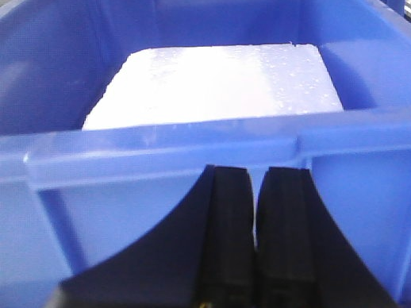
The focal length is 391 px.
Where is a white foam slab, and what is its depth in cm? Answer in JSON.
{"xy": [215, 86], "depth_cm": 42.2}
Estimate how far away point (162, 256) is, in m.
0.072
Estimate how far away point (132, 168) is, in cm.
18.8
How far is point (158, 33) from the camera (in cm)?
62.4
